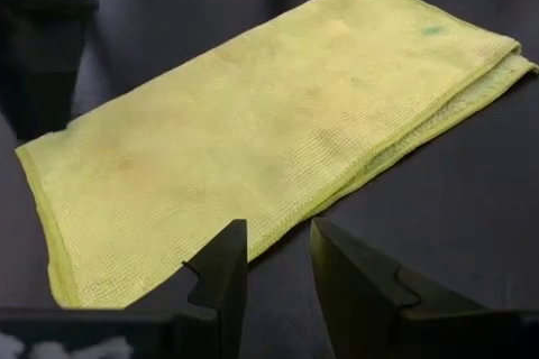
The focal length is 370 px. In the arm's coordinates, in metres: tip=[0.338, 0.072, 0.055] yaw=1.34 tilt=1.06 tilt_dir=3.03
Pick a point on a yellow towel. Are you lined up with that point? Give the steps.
Yellow towel: at (253, 135)
Spot straight below the gripper: (297, 306)
Gap right in the picture ≈ -0.017 m
Gap up in the picture ≈ 0.104 m
Picture right, in the arm's axes = (cos(yaw), sin(yaw)) = (cos(1.34), sin(1.34)) = (0.229, 0.973)
Picture up, in the arm's axes = (-sin(yaw), cos(yaw)) = (-0.973, 0.229)
Move = gap right × picture right + gap up × picture up = -0.017 × (0.229, 0.973) + 0.104 × (-0.973, 0.229) = (-0.105, 0.007) m
New position = tip + move = (0.338, 0.072) + (-0.105, 0.007) = (0.233, 0.079) m
Distance to move = √((-0.105)² + 0.007²) = 0.105 m
Lined up (within 0.02 m)? 0.105 ≥ 0.02, so no
